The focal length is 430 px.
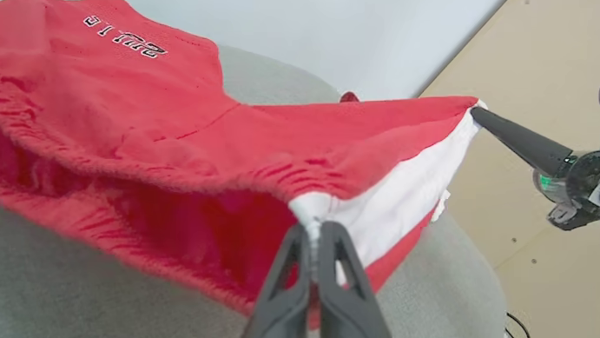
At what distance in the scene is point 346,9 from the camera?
1036 mm

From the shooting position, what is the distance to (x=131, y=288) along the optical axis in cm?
20.2

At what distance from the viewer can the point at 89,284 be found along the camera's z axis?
0.612ft

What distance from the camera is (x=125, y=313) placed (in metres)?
0.190

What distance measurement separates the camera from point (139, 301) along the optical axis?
0.200m

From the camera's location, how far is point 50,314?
0.165m
